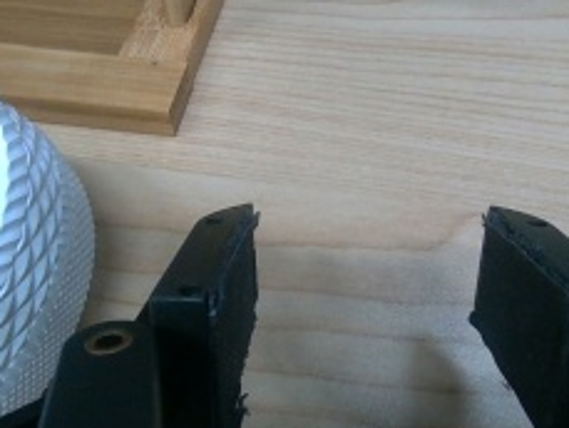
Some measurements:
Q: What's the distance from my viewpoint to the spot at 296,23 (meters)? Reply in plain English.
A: Along the camera's viewing axis, the spot at 296,23 is 0.191 m out.
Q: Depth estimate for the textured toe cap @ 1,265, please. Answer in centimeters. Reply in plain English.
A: The textured toe cap @ 1,265 is at a depth of 8.8 cm.
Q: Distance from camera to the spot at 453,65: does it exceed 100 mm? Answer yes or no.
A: Yes.
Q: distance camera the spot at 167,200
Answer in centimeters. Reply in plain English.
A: The spot at 167,200 sits 14.7 cm from the camera.
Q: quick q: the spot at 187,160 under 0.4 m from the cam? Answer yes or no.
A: Yes.
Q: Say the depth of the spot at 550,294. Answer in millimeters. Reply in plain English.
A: The distance from the camera to the spot at 550,294 is 73 mm.
